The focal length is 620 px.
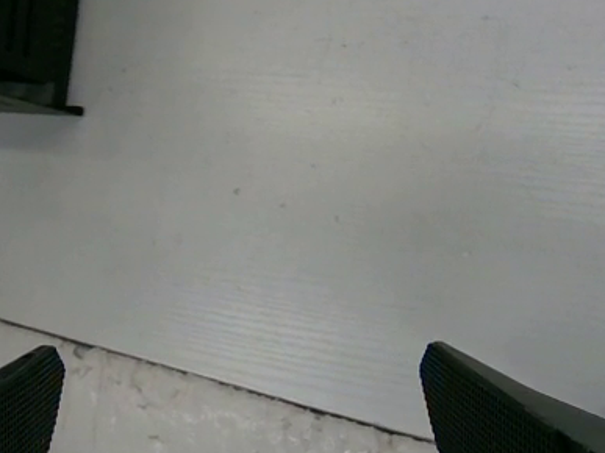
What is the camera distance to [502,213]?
30.5 cm

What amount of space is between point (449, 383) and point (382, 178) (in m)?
0.206

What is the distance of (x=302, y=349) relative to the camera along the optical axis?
0.343 meters

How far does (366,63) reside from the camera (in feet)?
1.111

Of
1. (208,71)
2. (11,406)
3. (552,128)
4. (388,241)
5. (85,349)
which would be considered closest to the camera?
(11,406)

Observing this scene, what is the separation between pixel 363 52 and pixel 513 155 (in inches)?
3.80

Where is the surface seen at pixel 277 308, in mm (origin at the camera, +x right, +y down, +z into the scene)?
(-15, 47, 351)

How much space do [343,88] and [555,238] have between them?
0.133 metres

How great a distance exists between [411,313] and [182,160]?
0.170m

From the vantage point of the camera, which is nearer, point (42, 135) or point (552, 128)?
point (552, 128)

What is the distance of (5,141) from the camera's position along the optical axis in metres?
0.455

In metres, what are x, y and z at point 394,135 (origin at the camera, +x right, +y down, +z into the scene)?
(0.047, -0.047, 0.330)

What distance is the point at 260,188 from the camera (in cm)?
36.1

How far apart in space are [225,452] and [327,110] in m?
0.206

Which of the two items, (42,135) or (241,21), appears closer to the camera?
(241,21)

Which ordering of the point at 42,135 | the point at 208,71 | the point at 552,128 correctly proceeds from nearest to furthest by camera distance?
the point at 552,128, the point at 208,71, the point at 42,135

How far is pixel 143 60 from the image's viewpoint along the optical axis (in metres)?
0.403

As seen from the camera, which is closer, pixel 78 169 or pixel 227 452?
pixel 227 452

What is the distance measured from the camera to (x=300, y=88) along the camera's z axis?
35.4cm

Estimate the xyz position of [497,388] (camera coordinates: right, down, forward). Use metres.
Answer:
(0.036, 0.030, 0.114)

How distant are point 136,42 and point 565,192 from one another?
0.276 meters

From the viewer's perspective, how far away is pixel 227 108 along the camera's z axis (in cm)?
37.3

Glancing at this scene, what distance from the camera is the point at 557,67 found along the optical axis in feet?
0.983
